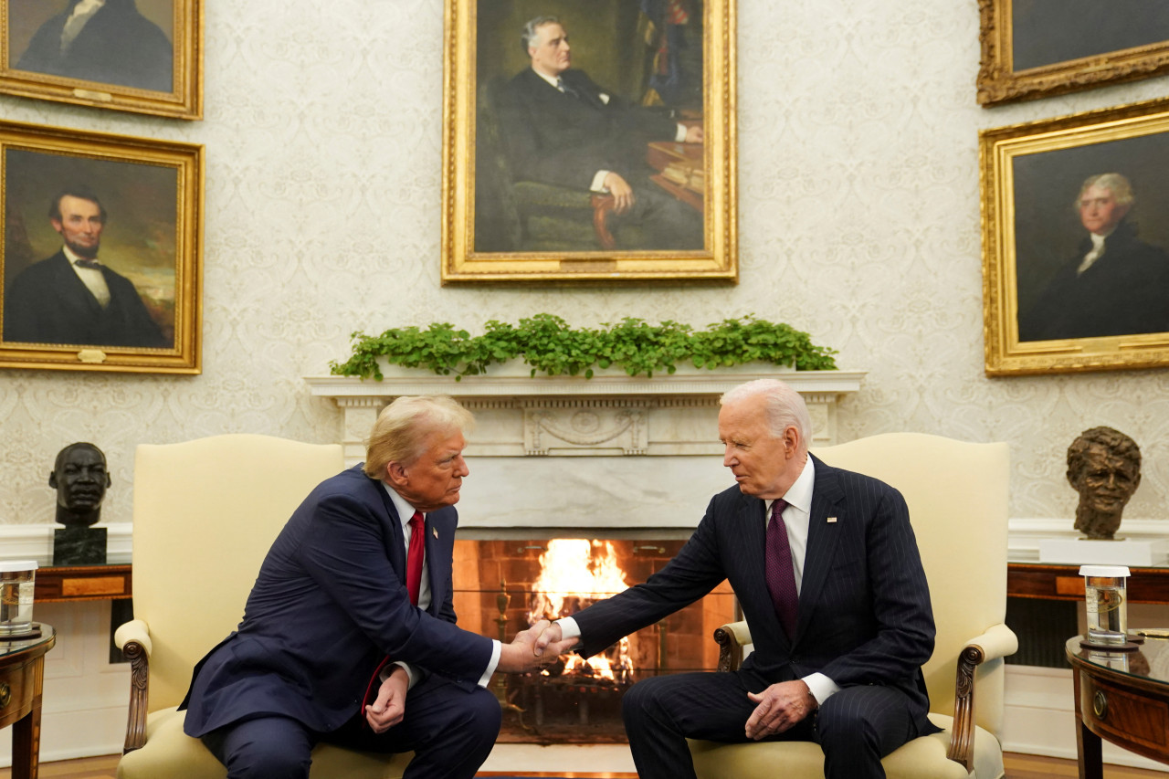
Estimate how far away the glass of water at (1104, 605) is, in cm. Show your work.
Opposite edges: (1104, 565), (1104, 645)
Actual span ≈ 21.9 cm
Apparent span = 645 - 565 = 80 px
Focal length ≈ 910 px
Depth = focal length · actual span / apparent span = 910 · 21.9 / 80 = 249.1 cm
